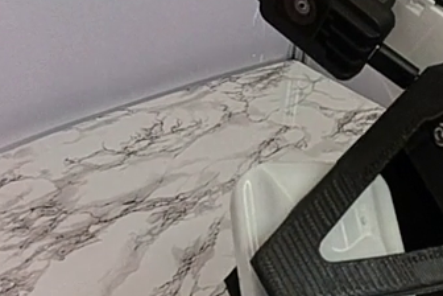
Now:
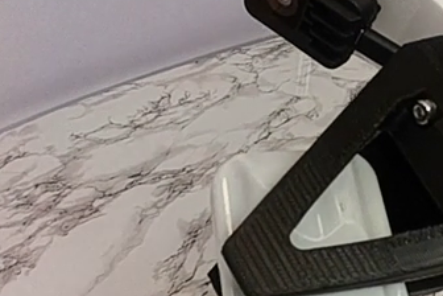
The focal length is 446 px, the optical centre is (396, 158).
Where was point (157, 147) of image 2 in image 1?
[150, 174]
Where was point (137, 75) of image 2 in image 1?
[130, 101]
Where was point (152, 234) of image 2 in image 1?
[147, 261]
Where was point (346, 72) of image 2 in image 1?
[333, 101]
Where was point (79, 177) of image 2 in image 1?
[75, 202]
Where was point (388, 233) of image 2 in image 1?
moved
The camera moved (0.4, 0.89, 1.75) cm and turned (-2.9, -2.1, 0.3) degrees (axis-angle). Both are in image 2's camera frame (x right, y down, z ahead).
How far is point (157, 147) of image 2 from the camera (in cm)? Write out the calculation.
Same point in image 1: (150, 174)
Lens distortion: too large to triangulate
Estimated depth ≈ 45.5 cm
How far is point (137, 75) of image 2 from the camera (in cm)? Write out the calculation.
Same point in image 1: (130, 101)
Lens distortion: too large to triangulate
Estimated depth ≈ 58.9 cm
